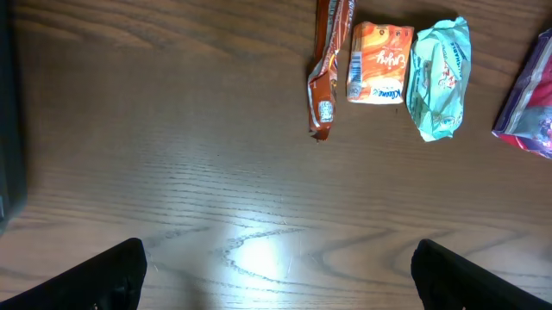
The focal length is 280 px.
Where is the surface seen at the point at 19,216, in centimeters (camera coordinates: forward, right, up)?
(27.9, -26.1, -6.1)

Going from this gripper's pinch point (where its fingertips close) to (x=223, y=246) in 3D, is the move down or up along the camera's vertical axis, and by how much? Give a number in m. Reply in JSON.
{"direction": "down", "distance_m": 0.070}

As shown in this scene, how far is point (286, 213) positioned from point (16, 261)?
11.29 inches

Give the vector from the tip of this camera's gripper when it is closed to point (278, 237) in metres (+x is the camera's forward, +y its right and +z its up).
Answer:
(0.228, 0.000, -0.061)

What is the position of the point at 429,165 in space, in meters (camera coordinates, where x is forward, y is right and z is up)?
(0.329, 0.179, -0.012)

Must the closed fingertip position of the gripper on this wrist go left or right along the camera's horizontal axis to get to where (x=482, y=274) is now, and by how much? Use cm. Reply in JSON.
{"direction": "right", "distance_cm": 5.1}

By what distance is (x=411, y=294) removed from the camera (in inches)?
14.52

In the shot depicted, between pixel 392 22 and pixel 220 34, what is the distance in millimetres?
175

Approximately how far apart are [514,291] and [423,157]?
29.1 centimetres

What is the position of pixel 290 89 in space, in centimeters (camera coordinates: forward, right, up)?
(28.7, 1.2, 6.8)

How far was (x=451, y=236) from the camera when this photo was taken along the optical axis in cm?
35.6

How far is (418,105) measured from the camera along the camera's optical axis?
0.920 feet

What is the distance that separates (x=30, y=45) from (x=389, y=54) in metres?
0.325

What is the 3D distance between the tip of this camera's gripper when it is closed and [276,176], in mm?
212

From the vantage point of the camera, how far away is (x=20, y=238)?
0.284 metres

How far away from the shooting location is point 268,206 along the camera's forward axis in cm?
31.3

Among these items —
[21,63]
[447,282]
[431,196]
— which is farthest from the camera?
[431,196]

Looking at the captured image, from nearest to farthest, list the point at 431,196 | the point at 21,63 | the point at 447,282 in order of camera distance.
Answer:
the point at 447,282 < the point at 21,63 < the point at 431,196

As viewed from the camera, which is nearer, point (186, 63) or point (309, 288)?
point (186, 63)

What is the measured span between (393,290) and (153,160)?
13.22 inches

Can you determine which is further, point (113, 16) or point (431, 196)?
point (431, 196)

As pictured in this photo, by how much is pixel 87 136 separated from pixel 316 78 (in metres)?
0.228

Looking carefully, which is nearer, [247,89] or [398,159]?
[247,89]

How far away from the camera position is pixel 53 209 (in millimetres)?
282

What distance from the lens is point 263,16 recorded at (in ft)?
0.879

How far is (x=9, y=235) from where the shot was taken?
28.2 centimetres

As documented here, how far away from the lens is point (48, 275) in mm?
297
